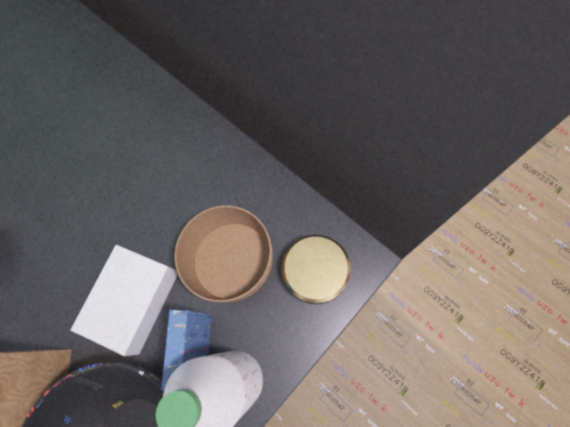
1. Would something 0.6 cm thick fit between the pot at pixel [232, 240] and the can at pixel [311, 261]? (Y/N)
Y
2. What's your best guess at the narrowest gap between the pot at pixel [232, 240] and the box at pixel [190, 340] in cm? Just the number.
1.7
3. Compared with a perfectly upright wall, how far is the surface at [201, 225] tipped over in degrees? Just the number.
6
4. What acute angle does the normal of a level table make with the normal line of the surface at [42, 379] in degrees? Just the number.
90
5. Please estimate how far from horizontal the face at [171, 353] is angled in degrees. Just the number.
0
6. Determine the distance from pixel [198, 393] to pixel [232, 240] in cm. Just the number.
24.7
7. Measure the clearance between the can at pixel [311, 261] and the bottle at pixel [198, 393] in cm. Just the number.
9.1
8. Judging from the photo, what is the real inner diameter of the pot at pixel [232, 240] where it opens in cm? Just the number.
11.3
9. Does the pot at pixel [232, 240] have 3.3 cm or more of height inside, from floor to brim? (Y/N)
Y
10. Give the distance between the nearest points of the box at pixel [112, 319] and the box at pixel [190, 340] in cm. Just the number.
4.7
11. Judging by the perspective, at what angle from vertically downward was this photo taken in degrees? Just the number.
18
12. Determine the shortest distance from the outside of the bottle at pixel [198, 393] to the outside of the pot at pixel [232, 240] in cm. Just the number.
5.6
